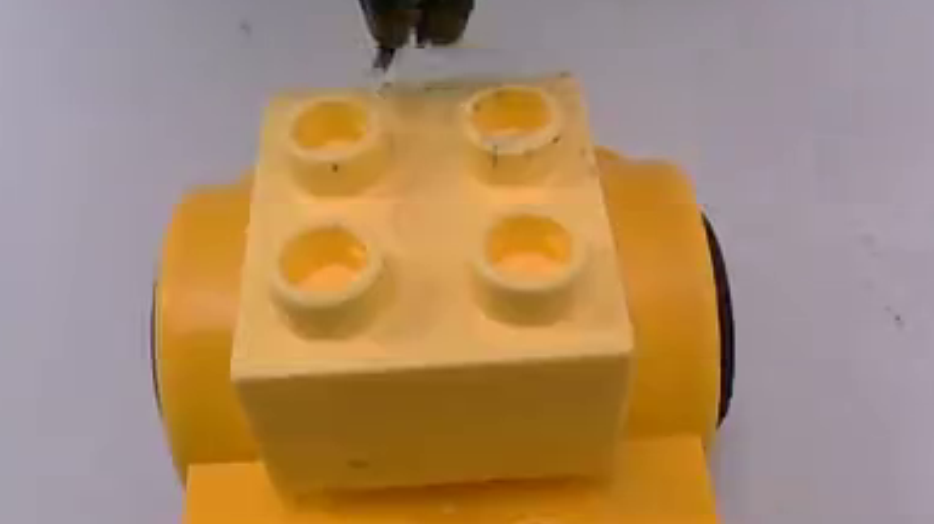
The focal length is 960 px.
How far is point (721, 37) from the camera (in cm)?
16.2
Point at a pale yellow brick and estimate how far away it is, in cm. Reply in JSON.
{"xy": [425, 238], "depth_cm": 8.4}
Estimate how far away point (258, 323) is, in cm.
8.0
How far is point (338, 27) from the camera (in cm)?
16.7
